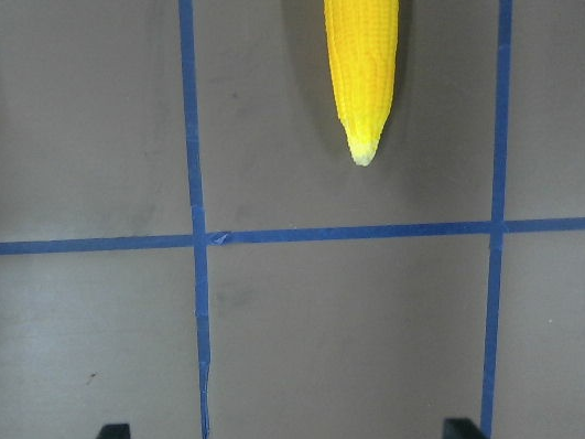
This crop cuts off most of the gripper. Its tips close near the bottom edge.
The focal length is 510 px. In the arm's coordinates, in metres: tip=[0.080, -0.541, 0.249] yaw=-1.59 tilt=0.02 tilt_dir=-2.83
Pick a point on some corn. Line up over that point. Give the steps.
Corn: at (359, 9)
Where the gripper would land: (259, 283)
Gap right in the picture ≈ 0.066 m
Gap up in the picture ≈ 0.193 m
Picture right, in the arm's axes = (cos(yaw), sin(yaw)) = (cos(-1.59), sin(-1.59)) = (-0.019, -1.000)
Picture up, in the arm's axes = (-sin(yaw), cos(yaw)) = (1.000, -0.019)
Move = gap right × picture right + gap up × picture up = 0.066 × (-0.019, -1.000) + 0.193 × (1.000, -0.019) = (0.192, -0.070) m
Target = tip + move = (0.080, -0.541) + (0.192, -0.070) = (0.272, -0.611) m
Length of the move = √(0.192² + (-0.070)²) = 0.204 m
Lined up already (within 0.02 m)? 0.204 ≥ 0.02, so no
